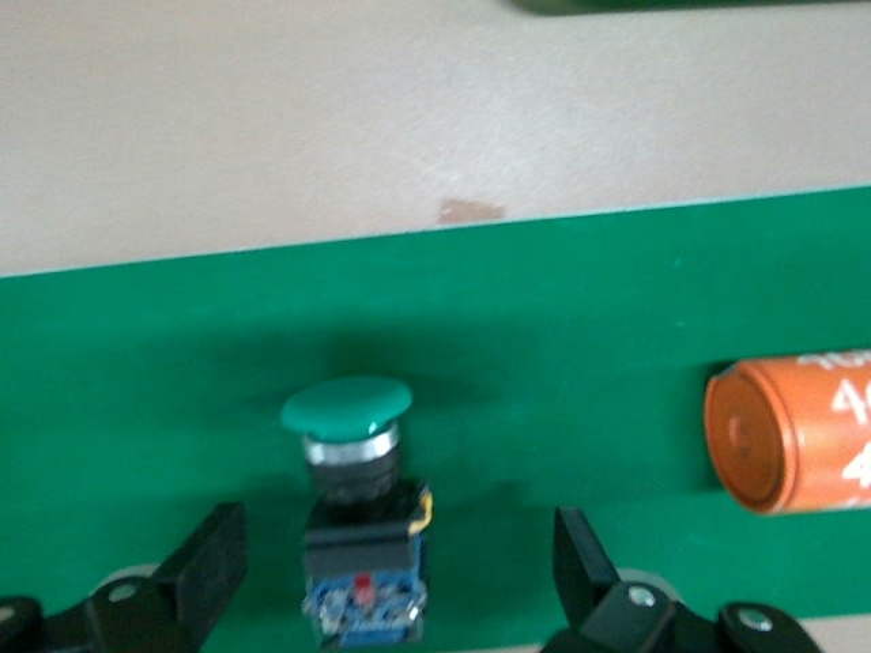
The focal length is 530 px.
Relative to where the hand is now, is the green button at 340,411 left or right? -> Confirmed: left.
If I wanted my jaws lined up with the green tray at 558,346, how far would I slide sideways? -> Roughly 1.9 inches right.
Do I correct left or right to get aligned with the orange numbered cylinder at 787,421? -> Right, as far as I can tell.
How far does the arm still need to advance before the fingertips are even with the green tray at 558,346? -> Roughly 0.4 inches ahead of the tips.
What's the end-effector-frame vertical offset between the gripper's line and the green tray at 558,346? -> Go 2.1 inches up.
